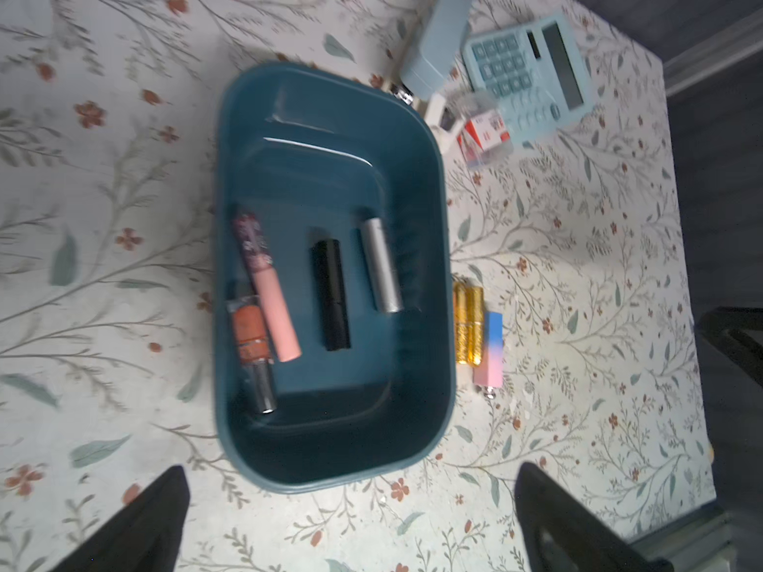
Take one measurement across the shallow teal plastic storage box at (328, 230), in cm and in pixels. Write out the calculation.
True size ≈ 24.3 cm
Edge pixels: (322, 72), (338, 483)
Size in pixels = sqrt((338 - 322)^2 + (483 - 72)^2) = 411 px
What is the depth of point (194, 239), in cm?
23.5
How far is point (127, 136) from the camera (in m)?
0.224
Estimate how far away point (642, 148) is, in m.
0.533
